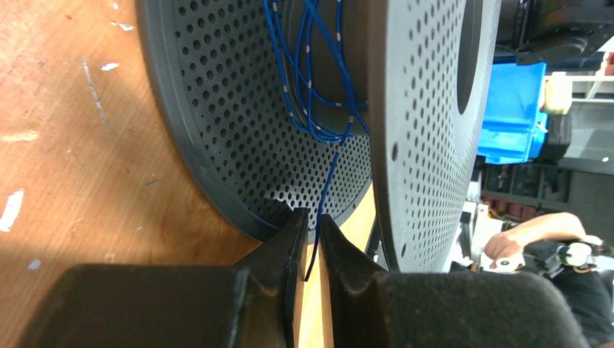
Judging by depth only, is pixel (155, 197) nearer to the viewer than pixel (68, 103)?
no
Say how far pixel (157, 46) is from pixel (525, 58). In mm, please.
398
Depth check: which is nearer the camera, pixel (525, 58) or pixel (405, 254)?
pixel (405, 254)
